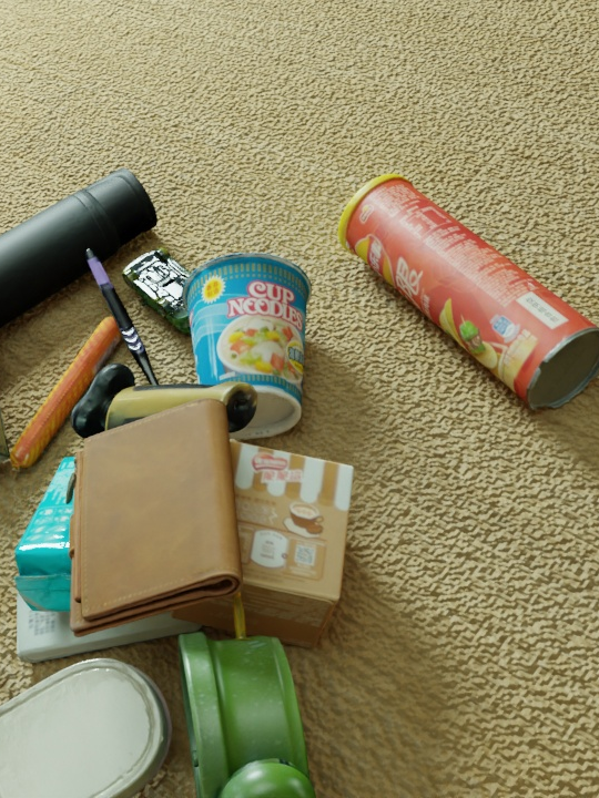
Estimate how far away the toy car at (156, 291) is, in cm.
83.2
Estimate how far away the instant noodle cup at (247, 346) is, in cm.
74.0
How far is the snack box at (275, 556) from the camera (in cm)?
63.2
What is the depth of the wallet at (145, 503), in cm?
59.3
